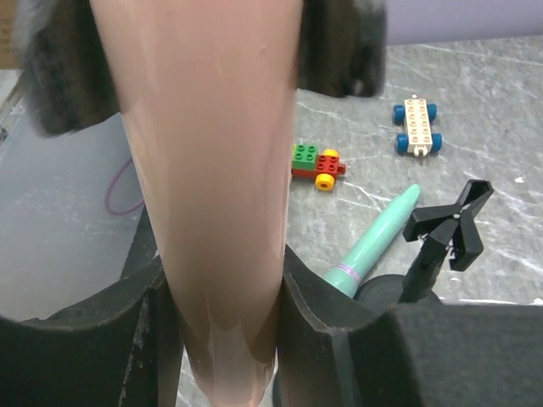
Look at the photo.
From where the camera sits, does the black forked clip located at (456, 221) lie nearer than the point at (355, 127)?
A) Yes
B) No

A

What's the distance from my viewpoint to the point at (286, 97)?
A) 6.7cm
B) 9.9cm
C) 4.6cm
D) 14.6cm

A

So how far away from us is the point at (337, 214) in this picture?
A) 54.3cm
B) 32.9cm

A

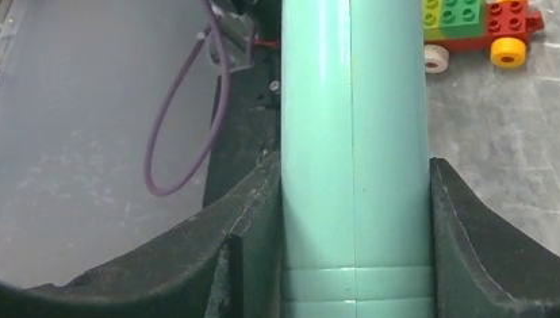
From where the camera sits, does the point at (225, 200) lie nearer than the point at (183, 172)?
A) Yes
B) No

A

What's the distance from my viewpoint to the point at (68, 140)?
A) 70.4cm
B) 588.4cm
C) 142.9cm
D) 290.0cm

A

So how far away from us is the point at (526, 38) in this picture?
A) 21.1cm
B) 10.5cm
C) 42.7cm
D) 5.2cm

C

